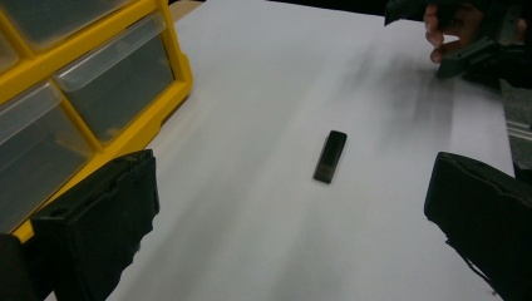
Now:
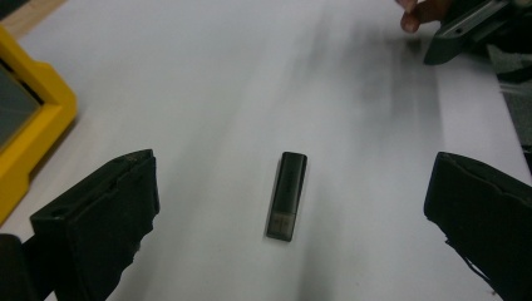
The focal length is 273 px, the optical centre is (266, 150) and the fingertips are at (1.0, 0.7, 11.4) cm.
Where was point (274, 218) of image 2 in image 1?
[320, 168]
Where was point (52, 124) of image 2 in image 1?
[176, 96]
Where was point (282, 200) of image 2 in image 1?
[328, 158]
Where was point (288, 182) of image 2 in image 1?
[332, 148]
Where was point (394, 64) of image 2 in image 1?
[422, 86]
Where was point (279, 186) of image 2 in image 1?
[325, 151]
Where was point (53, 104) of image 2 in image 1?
[180, 81]
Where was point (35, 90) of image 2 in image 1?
[174, 70]
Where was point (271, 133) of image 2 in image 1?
[323, 118]
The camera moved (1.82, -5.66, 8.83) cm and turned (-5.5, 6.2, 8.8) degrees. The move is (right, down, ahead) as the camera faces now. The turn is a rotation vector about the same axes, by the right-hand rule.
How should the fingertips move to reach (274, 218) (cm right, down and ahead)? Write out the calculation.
Match in image 1: (320, 168)
Lens distortion: small
With the camera's turn undone = (320, 168) rotated by (5.5, -6.2, -8.8) degrees = (290, 136)
Shift in y = 136 - 218 = -82 px
Pixels from centre = 136 - 150 = -14 px
Depth = (focal length · move down - pixels from centre · move ahead) / shift = (273 · (-5.66) - (-14) · 8.83) / (-82) = (-1545.18 - (-123.62)) / (-82) = -1421.56 / (-82) = 17.3 cm
Right of the camera = (x - centre x) · depth / focal length = (274 - 266) · 17.3 / 273 = 0.5 cm
Down from the camera = (y - centre y) · depth / focal length = (218 - 150) · 17.3 / 273 = 4.3 cm
From the fingertips = (right, down, depth) - fingertips = (0.5, 4.3, 17.3) - (1.0, 0.7, 11.4) = (-0.5, 3.6, 5.9) cm
Would closing now pinch that exact spot? no
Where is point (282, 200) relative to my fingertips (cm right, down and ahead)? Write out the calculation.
Match in image 1: (328, 158)
Lens distortion: small
With the camera's turn undone = (328, 158) rotated by (5.5, -6.2, -8.8) degrees = (296, 125)
Shift in y = 125 - 200 = -75 px
Pixels from centre = 125 - 150 = -25 px
Depth = (focal length · move down - pixels from centre · move ahead) / shift = (273 · (-5.66) - (-25) · 8.83) / (-75) = (-1545.18 - (-220.75)) / (-75) = -1324.43 / (-75) = 17.7 cm
Right of the camera = (x - centre x) · depth / focal length = (282 - 266) · 17.7 / 273 = 1.0 cm
Down from the camera = (y - centre y) · depth / focal length = (200 - 150) · 17.7 / 273 = 3.2 cm
From the fingertips = (right, down, depth) - fingertips = (1.0, 3.2, 17.7) - (1.0, 0.7, 11.4) = (0.0, 2.5, 6.3) cm
Would closing now pinch that exact spot? no
